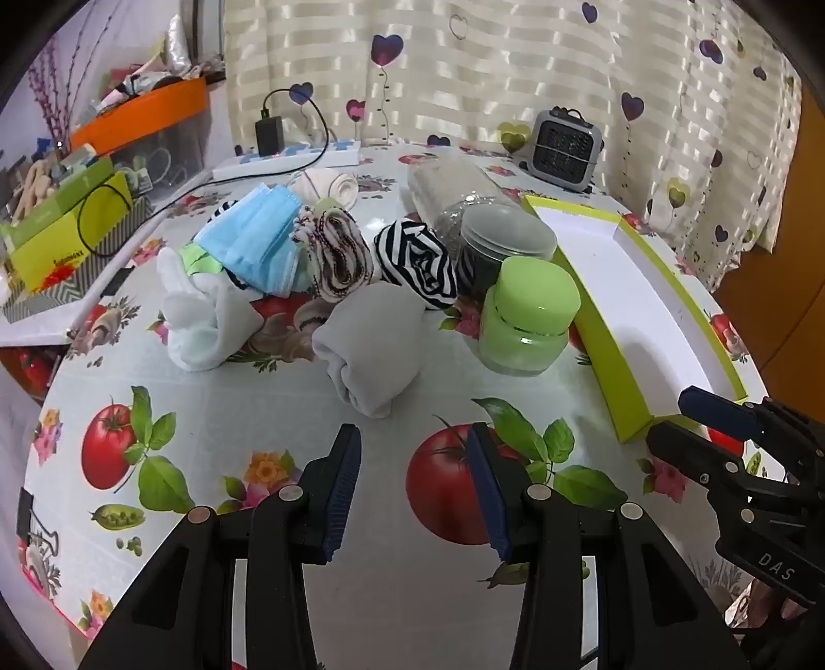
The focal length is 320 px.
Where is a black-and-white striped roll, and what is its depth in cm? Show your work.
Position in the image: (413, 259)
Edge pixels: (383, 277), (448, 255)
Apparent size = √((448 - 383)² + (277 - 255)²) = 69 px
True size ≈ 4.8 cm
Distance = focal length · true size / apparent size = 320 · 4.8 / 69 = 22.3 cm
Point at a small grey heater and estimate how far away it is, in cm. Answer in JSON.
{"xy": [565, 145], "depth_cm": 40.2}
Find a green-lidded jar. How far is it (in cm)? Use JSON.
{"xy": [534, 301], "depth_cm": 15.3}
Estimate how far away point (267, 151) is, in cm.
41.1
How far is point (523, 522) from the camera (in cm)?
6.7
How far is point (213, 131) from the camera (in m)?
0.45
